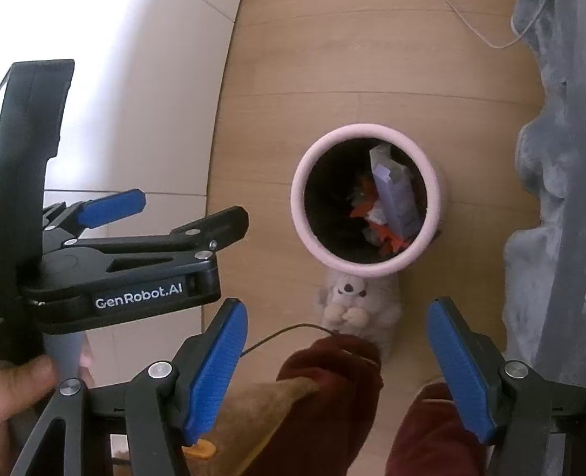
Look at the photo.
The image puts point column 569, row 204 at a depth of 18.9 centimeters.
The image puts point column 565, row 313 at a depth of 17.3 centimeters.
The image puts point column 96, row 130 at a depth of 49.2 centimeters.
